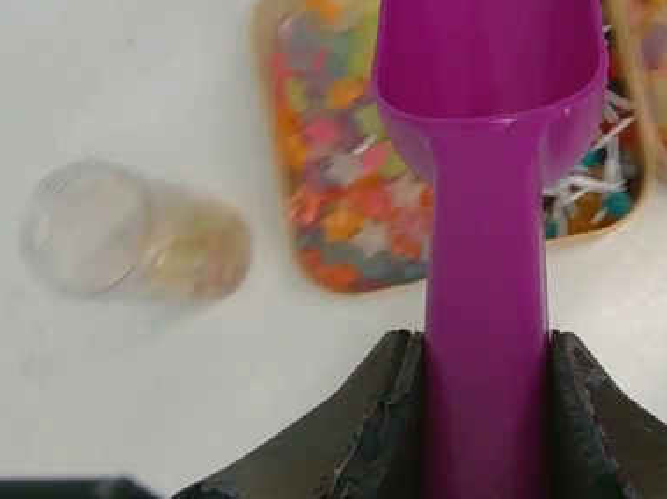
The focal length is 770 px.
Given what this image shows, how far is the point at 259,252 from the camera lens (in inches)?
18.78

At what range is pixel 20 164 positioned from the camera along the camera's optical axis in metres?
0.527

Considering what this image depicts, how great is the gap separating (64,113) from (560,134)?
42.1cm

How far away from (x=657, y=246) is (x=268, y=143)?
24.0 cm

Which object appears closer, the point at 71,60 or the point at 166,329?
the point at 166,329

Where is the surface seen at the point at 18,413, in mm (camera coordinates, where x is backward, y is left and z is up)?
(-511, 186, -100)

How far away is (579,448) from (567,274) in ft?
1.160

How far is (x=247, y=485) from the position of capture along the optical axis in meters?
0.079

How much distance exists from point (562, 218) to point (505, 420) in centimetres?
30.5

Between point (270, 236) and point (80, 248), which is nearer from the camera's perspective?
point (80, 248)

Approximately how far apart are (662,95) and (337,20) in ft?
0.639

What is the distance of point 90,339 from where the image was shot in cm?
50.2

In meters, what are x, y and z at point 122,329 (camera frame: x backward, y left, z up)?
(-0.497, 0.123, -0.049)

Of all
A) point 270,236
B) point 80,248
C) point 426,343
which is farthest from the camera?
point 270,236

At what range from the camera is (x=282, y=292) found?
1.545 ft

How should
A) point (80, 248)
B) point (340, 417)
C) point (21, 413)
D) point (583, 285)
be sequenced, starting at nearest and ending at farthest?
point (340, 417)
point (80, 248)
point (583, 285)
point (21, 413)

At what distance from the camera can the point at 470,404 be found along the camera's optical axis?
0.123 metres

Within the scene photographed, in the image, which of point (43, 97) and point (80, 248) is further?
point (43, 97)

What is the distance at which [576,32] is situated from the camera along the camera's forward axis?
0.188m

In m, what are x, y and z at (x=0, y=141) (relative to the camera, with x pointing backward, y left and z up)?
(-0.533, 0.203, 0.068)

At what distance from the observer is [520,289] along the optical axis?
0.440ft

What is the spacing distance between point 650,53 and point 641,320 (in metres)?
0.153

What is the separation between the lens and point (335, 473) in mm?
81
